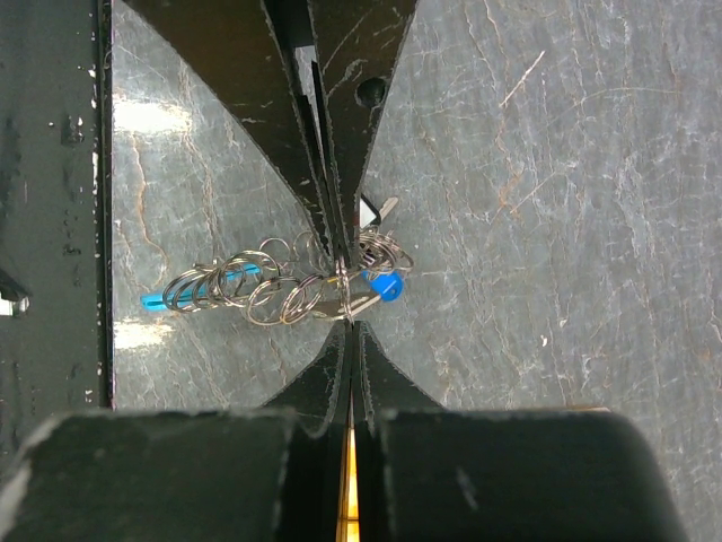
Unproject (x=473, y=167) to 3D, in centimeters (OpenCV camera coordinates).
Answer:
(9.4, -8.6, 36.2)

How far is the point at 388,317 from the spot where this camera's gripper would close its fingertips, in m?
0.202

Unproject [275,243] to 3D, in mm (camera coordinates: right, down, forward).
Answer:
(-60, -21, 318)

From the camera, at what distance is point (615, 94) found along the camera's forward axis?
0.402 meters

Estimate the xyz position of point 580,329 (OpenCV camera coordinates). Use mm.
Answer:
(207, 53, 409)

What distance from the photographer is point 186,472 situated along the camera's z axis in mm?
32

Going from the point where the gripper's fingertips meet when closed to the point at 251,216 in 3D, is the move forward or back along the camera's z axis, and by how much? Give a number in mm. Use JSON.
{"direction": "forward", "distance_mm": 162}

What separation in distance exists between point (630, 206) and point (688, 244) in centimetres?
9.0

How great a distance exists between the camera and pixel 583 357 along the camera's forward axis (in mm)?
413

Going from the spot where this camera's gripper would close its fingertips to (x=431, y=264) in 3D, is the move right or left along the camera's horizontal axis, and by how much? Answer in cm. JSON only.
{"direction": "right", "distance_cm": 6.0}

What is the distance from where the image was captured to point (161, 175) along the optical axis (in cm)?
29.1

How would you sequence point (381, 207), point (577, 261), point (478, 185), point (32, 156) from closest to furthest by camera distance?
point (32, 156), point (381, 207), point (478, 185), point (577, 261)

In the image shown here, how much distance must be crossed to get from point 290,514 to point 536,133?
0.401 m

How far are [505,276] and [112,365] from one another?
30.9cm

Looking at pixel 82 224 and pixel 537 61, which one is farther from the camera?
pixel 537 61

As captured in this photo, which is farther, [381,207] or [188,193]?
[381,207]

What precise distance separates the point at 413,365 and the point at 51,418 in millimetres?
255

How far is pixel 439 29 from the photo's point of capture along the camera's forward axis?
34.4 cm

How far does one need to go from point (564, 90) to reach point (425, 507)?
43.3 cm

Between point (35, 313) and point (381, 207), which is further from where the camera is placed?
point (381, 207)

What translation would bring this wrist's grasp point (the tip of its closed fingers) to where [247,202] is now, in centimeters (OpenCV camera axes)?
(-7.6, -6.9, 16.0)

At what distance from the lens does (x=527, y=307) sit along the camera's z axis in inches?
15.32

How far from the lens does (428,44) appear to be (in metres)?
0.342

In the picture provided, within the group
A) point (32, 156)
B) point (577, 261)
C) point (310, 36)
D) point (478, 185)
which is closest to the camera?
point (310, 36)

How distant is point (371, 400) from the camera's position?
86 millimetres

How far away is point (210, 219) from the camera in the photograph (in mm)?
303

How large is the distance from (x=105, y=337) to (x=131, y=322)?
18mm
